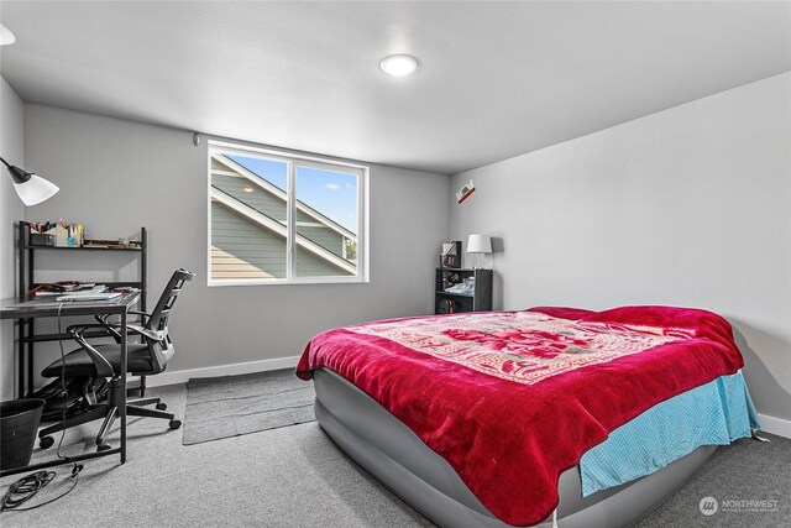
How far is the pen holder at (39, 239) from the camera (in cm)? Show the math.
Endpoints: (28, 239), (53, 240)
Physical size ≈ 18.7 cm
Apparent size = √((53 − 28)² + (240 − 239)²) = 25 px
Focal length ≈ 400 px
Distance from the camera = focal length × physical size ÷ apparent size = 400 × 18.7 ÷ 25 = 299.2 cm
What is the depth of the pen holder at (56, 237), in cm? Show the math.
Endpoints: (57, 224), (57, 246)
Physical size ≈ 17.2 cm
Apparent size = 246 − 224 = 22 px
Distance from the camera = focal length × physical size ÷ apparent size = 400 × 17.2 ÷ 22 = 312.7 cm
